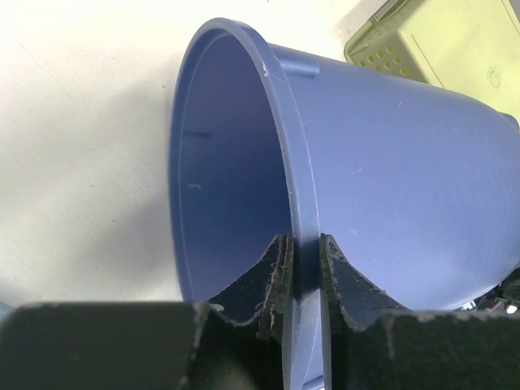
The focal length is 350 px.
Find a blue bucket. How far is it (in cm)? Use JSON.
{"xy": [322, 145], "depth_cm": 14.9}
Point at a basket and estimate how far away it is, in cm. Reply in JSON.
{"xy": [451, 44], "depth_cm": 38.8}
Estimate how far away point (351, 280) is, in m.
0.093
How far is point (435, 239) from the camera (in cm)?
18.0
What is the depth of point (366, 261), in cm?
15.6
